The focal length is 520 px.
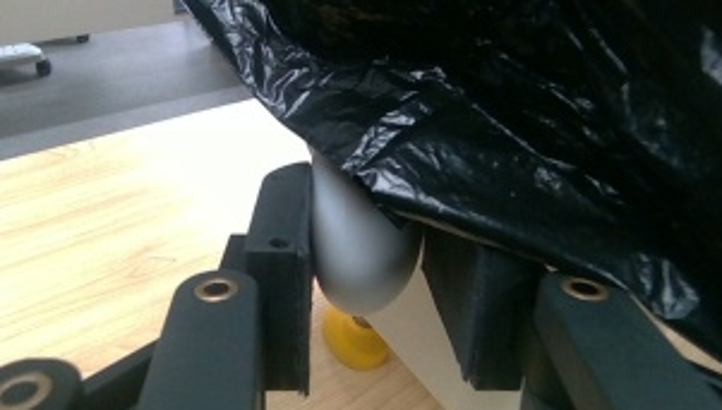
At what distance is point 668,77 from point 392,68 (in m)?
0.04

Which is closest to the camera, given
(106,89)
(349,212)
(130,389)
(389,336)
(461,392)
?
(130,389)

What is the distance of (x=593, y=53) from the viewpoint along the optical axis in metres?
0.07

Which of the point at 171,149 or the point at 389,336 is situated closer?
the point at 389,336

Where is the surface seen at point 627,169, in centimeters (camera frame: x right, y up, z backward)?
(3.6, 0.5, -7.3)

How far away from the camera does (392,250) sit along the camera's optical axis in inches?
3.54

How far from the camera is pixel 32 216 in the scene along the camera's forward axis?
367 millimetres

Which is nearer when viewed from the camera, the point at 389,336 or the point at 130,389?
the point at 130,389

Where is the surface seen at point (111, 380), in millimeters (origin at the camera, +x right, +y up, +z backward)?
(-31, -22, -63)

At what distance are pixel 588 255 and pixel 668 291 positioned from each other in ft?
0.04

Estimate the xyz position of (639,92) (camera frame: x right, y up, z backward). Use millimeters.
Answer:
(35, 14, -68)

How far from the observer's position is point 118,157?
440 millimetres

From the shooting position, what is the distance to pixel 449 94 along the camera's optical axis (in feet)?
0.26

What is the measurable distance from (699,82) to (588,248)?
0.080ft

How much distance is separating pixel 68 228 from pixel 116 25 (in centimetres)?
122.0

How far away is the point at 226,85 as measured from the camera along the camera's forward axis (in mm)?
1847

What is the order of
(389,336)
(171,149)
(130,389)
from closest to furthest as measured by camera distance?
(130,389), (389,336), (171,149)

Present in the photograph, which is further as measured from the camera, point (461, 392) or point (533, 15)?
point (461, 392)

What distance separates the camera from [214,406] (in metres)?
0.05

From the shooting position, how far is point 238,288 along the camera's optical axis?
0.07 m

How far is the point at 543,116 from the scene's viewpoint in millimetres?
76

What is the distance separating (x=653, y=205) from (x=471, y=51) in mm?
32
